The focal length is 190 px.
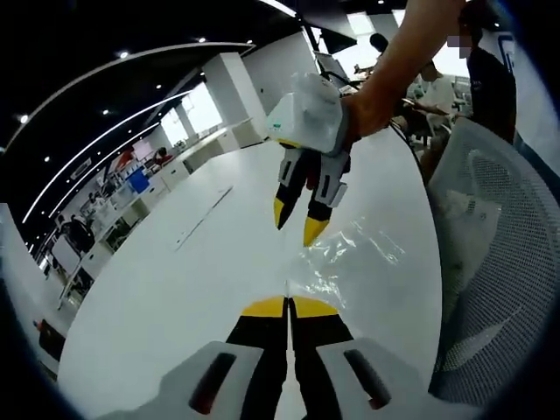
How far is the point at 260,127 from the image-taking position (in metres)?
3.933

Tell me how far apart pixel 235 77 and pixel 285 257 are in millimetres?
4346

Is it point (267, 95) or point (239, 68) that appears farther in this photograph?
point (267, 95)

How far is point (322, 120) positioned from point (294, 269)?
8.57 inches

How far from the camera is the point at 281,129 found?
170 millimetres

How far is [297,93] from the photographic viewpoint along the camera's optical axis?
0.153 meters

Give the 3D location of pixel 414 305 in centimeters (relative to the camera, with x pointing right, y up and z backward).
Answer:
(16.0, -11.9, -16.1)

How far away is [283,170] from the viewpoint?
248mm

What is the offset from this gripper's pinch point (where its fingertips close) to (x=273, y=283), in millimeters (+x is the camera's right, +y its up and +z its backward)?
(-14, -66, -150)

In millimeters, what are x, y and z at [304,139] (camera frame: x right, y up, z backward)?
(19, 67, -169)

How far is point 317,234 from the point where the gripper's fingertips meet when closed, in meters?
0.134

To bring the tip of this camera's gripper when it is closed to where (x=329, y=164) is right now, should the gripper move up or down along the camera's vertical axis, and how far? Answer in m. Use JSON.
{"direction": "up", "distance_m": 0.102}

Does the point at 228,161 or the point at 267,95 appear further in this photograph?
the point at 267,95

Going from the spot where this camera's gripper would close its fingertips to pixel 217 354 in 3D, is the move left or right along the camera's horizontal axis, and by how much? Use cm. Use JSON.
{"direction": "left", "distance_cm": 2.2}

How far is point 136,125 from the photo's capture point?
431.0 centimetres

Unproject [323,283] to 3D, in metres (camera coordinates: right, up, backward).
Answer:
(0.056, -0.106, -0.243)

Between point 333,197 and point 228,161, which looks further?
point 228,161

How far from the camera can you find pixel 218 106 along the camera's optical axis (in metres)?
3.815

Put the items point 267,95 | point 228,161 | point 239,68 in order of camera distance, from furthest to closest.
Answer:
point 267,95 → point 239,68 → point 228,161

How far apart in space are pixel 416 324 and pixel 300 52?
4.884 meters

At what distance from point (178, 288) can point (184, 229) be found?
24.1 cm

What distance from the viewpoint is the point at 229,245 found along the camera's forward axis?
38.5 cm

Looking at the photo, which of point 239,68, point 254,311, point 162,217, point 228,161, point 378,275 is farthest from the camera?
point 239,68

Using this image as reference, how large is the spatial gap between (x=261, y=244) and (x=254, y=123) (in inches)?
157.47

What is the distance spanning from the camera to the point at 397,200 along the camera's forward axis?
305 mm

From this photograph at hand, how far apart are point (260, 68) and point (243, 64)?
537 mm

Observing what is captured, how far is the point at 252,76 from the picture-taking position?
12.799 feet
